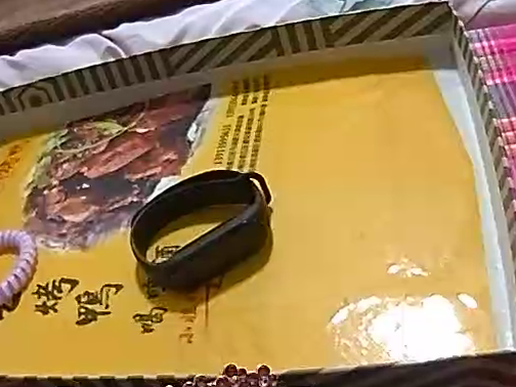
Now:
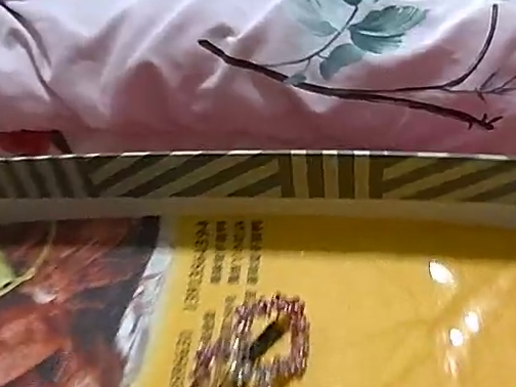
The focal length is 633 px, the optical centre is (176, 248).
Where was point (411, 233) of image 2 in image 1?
[357, 66]
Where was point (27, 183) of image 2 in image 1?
[131, 76]
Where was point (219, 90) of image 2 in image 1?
hidden
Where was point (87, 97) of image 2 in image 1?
hidden
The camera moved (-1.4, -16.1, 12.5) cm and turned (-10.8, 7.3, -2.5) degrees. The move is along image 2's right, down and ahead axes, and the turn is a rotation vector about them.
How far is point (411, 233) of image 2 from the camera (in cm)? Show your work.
In image 1: (357, 66)
Lens distortion: too large to triangulate
Estimated depth ≈ 20.7 cm
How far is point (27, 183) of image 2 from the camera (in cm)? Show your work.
In image 1: (131, 76)
Lens distortion: too large to triangulate
Estimated depth ≈ 23.5 cm
